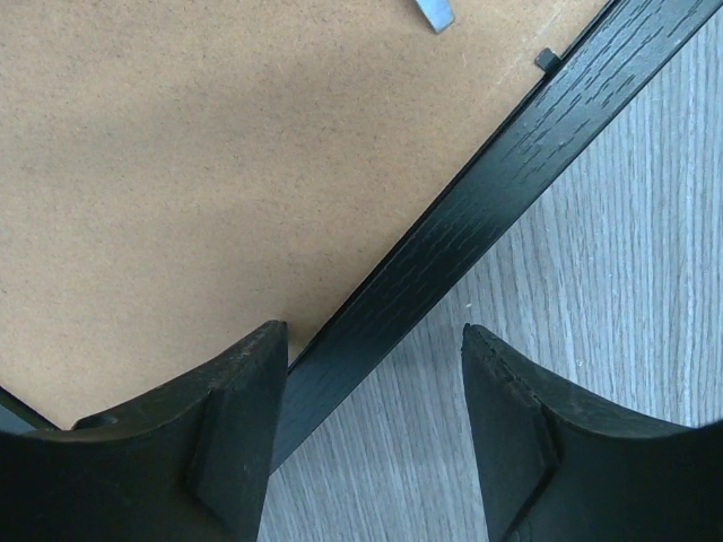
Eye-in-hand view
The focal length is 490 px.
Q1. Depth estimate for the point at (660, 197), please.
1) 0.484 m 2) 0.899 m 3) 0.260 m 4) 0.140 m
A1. 4

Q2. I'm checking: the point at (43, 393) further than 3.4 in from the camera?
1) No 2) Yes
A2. 2

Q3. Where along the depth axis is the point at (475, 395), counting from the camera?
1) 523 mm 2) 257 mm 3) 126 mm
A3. 3

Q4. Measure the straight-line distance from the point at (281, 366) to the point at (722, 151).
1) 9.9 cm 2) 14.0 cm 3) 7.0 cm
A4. 2

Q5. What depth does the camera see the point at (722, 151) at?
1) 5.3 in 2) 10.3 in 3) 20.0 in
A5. 1

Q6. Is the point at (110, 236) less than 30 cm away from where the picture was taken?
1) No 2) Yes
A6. 2

